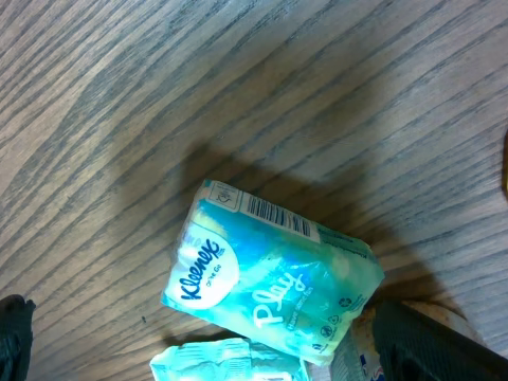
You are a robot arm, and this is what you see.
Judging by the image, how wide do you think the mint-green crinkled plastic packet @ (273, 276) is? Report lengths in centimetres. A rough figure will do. about 7 cm
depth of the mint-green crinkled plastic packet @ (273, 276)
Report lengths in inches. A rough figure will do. about 5 in
